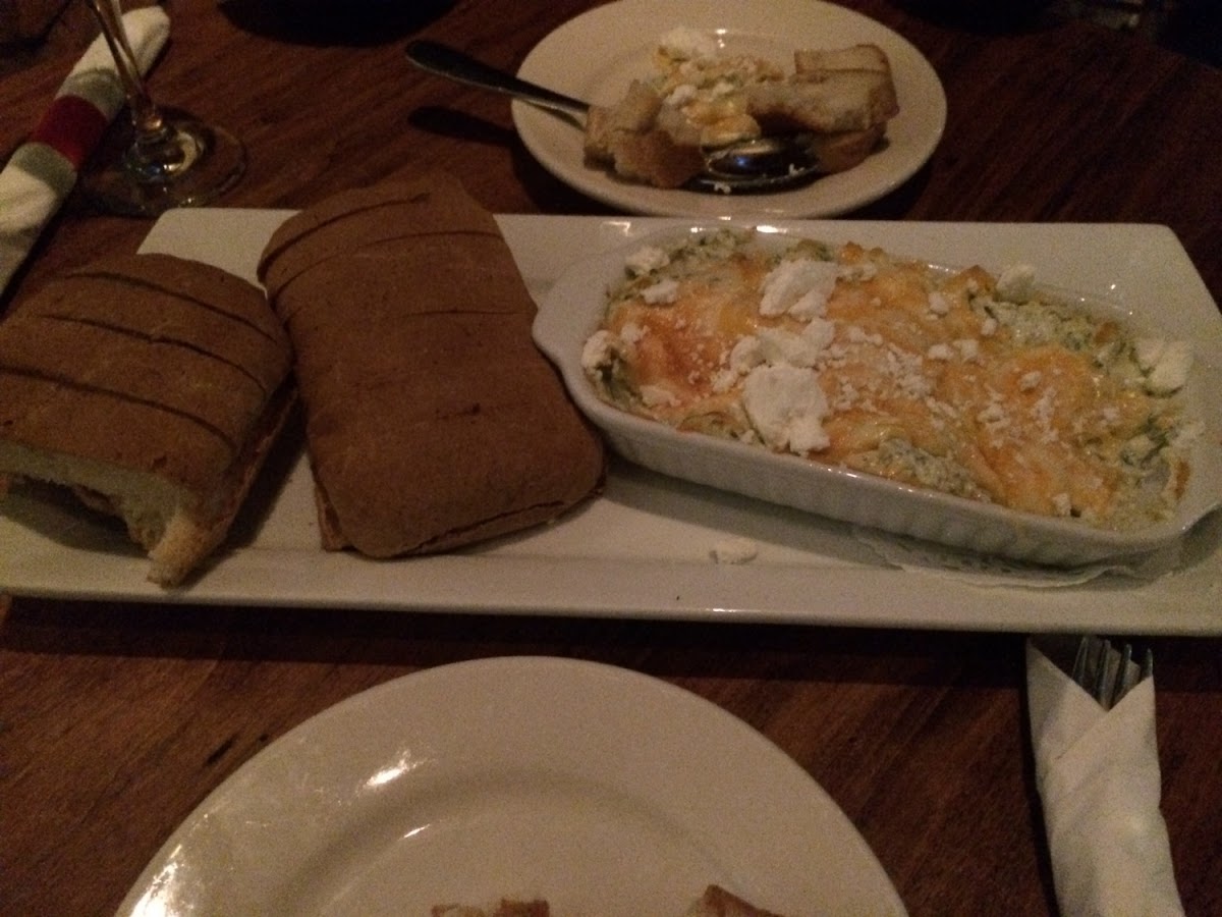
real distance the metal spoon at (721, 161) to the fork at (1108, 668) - 252 mm
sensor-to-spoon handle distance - 530 mm
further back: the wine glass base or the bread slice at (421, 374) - The wine glass base
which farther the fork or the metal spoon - The metal spoon
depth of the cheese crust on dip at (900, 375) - 387 mm
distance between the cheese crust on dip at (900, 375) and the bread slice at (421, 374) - 146 mm
